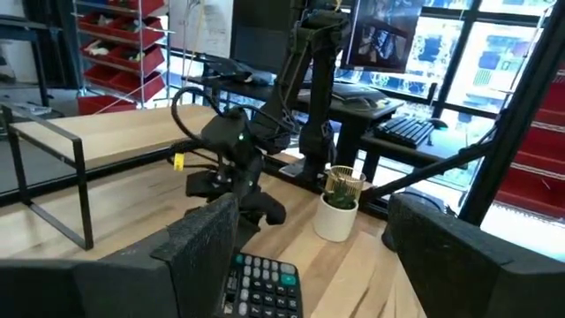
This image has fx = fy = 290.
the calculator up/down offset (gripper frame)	down: 25.5 centimeters
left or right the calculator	left
